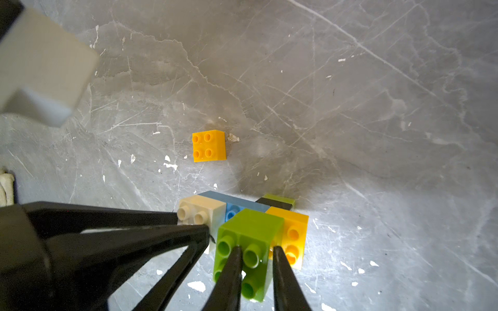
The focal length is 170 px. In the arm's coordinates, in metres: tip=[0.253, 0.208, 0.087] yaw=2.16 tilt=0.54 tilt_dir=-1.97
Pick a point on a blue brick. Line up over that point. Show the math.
Blue brick: pixel (236, 203)
Going straight down, the gripper lands at: (256, 254)
Gap right in the image: about -0.027 m
Gap up in the image: about 0.015 m
Image right, in the arm's axes = (cos(yaw), sin(yaw)) = (cos(2.16), sin(2.16)) = (-0.556, 0.831)
Image up, in the arm's axes = (-sin(yaw), cos(yaw)) = (-0.831, -0.556)
Move = gap right * image right + gap up * image up = -0.027 * (-0.556, 0.831) + 0.015 * (-0.831, -0.556) = (0.003, -0.031) m
Goal = tip + move = (0.253, 0.208) + (0.003, -0.031) = (0.256, 0.177) m
Length of the move = sqrt(0.003^2 + (-0.031)^2) = 0.031 m
Lined up before the move (within 0.02 m)? 0.031 >= 0.02, so no
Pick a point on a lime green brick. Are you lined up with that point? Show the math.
Lime green brick: pixel (272, 197)
Going straight down, the gripper lands at: (256, 254)
Gap right in the image: about -0.009 m (as if seen from straight overhead; perspective puts the point's pixel right of the landing spot)
Gap up in the image: about 0.011 m
Image right, in the arm's axes = (cos(yaw), sin(yaw)) = (cos(2.16), sin(2.16)) = (-0.556, 0.831)
Image up, in the arm's axes = (-sin(yaw), cos(yaw)) = (-0.831, -0.556)
Move = gap right * image right + gap up * image up = -0.009 * (-0.556, 0.831) + 0.011 * (-0.831, -0.556) = (-0.004, -0.014) m
Goal = tip + move = (0.253, 0.208) + (-0.004, -0.014) = (0.249, 0.194) m
Length of the move = sqrt((-0.004)^2 + (-0.014)^2) = 0.015 m
Lined up (within 0.02 m)? 0.015 < 0.02, so yes
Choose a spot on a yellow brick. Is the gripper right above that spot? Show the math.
Yellow brick: pixel (210, 150)
Going straight down, the gripper lands at: (256, 254)
Gap right in the image: about -0.073 m
Gap up in the image: about 0.053 m
Image right, in the arm's axes = (cos(yaw), sin(yaw)) = (cos(2.16), sin(2.16)) = (-0.556, 0.831)
Image up, in the arm's axes = (-sin(yaw), cos(yaw)) = (-0.831, -0.556)
Move = gap right * image right + gap up * image up = -0.073 * (-0.556, 0.831) + 0.053 * (-0.831, -0.556) = (-0.003, -0.090) m
Goal = tip + move = (0.253, 0.208) + (-0.003, -0.090) = (0.250, 0.118) m
Length of the move = sqrt((-0.003)^2 + (-0.090)^2) = 0.090 m
Lined up (within 0.02 m)? 0.090 >= 0.02, so no
